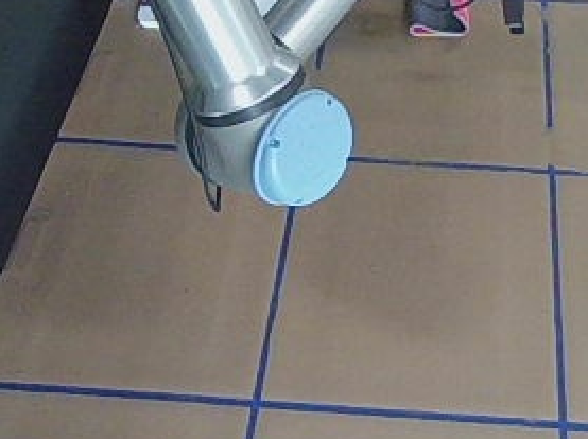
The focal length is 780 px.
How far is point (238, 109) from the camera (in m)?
0.725
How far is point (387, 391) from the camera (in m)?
1.032
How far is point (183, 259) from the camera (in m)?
1.147
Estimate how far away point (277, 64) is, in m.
0.745
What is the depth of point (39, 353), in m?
1.062
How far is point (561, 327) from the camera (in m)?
1.087
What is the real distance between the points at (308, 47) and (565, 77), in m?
0.572
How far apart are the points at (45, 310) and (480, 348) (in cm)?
60.9
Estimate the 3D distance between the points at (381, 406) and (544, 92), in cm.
61.1
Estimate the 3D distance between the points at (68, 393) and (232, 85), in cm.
55.3
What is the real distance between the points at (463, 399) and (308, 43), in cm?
49.9
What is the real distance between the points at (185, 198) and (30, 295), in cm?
25.6
